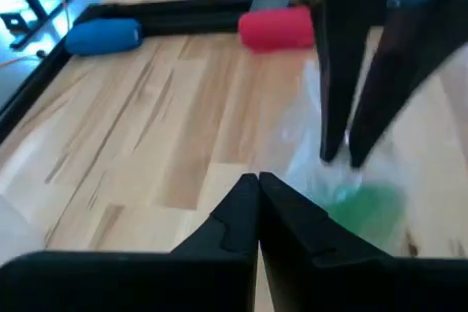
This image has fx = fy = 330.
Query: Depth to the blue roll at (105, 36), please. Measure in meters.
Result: 0.486 meters
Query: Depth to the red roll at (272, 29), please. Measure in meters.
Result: 0.407 meters
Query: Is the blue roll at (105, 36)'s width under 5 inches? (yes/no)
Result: yes
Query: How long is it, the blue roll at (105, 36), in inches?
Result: 4.6 inches
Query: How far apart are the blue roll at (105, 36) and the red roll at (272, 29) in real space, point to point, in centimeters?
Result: 24.8 centimeters
